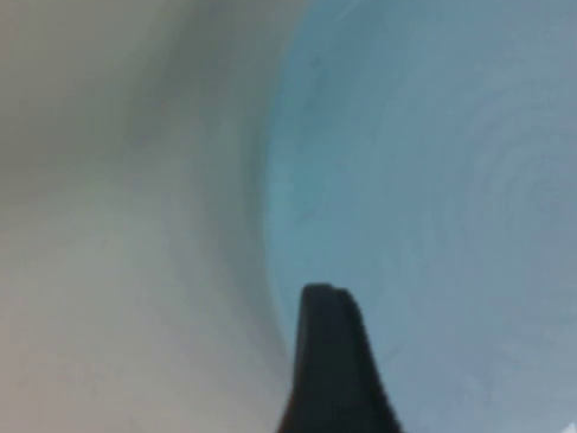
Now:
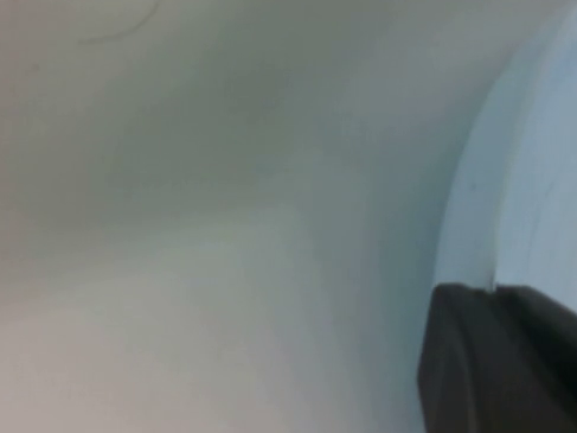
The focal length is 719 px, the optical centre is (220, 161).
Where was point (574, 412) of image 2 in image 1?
on the gripper
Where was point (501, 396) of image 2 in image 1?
on the gripper
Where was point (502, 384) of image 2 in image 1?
on the gripper
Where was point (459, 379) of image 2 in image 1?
on the gripper
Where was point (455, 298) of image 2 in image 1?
on the gripper
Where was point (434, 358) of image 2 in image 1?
on the gripper
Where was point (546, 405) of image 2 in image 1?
on the gripper
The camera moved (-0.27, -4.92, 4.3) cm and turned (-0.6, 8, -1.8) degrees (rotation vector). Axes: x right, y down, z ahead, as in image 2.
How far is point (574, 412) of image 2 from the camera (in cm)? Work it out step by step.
Match in image 1: it moves with the camera, so can't triangulate
Depth by eye ≈ 7.7 cm
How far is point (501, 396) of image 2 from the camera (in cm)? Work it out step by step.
Match in image 1: it moves with the camera, so can't triangulate
Depth by eye ≈ 8.0 cm
